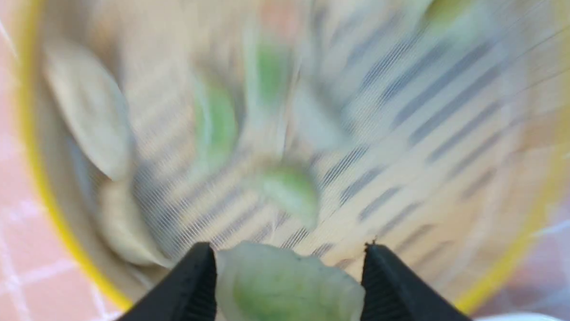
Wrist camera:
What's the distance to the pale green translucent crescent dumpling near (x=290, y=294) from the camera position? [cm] The range from the camera to the pale green translucent crescent dumpling near (x=290, y=294) is 11.1 cm.
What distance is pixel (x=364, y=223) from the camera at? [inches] Seen from the camera, pixel (x=364, y=223) lies at a depth of 9.6 in.
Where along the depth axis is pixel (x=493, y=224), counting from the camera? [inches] From the lens, pixel (x=493, y=224) is about 9.5 in away.
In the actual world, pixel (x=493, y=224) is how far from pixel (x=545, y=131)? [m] The distance separating pixel (x=493, y=224) and pixel (x=545, y=131) is roughly 0.056 m.
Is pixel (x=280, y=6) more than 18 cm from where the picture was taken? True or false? True.
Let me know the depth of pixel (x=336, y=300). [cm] From the viewpoint of this photo, pixel (x=336, y=300) is 10.8 cm away.
